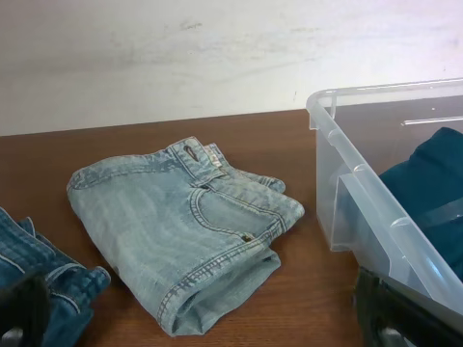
Where is the denim located at 184,216 left-right relative to the gripper fingers, and how far in cm? Just the number. Use signs: + is right.
-2
fingertips to the denim located at 184,216, forward component along the gripper's axis only in cm? Just the number.
21
